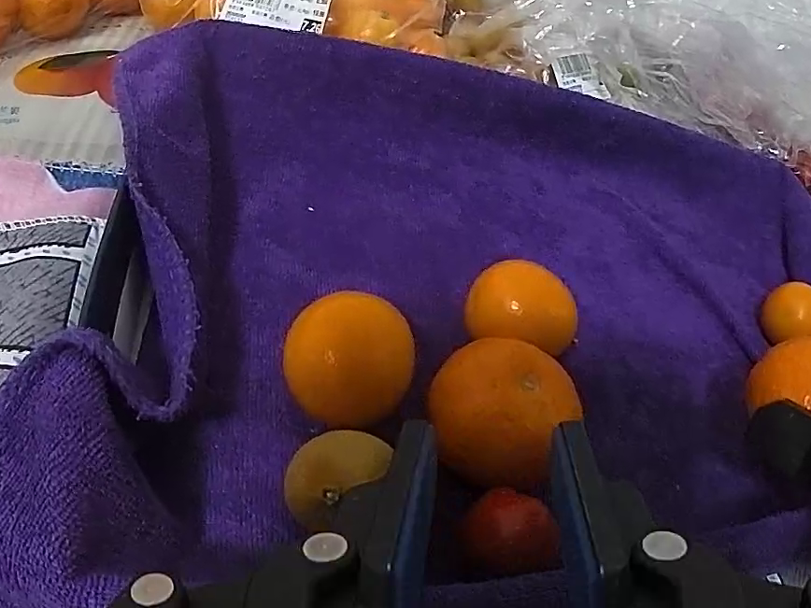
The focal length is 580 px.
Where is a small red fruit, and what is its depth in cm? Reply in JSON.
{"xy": [508, 531], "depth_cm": 12.2}
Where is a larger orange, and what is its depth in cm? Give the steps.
Location: (498, 401)
Endpoints: (461, 477), (536, 349)
Apparent size = sqrt((536 - 461)**2 + (477 - 349)**2) = 148 px
Physical size ~ 3.7 cm
Depth = focal length * physical size / apparent size = 580 * 3.7 / 148 = 14.5 cm
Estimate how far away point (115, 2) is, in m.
0.224
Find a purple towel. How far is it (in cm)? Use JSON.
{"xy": [291, 168], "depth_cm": 19.8}
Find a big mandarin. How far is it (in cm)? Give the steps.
Location: (348, 350)
Endpoints: (283, 360), (415, 360)
Apparent size = 415 - 283 = 132 px
Physical size ~ 3.2 cm
Depth = focal length * physical size / apparent size = 580 * 3.2 / 132 = 14.1 cm
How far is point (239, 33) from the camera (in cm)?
18.9
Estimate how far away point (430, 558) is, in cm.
12.9
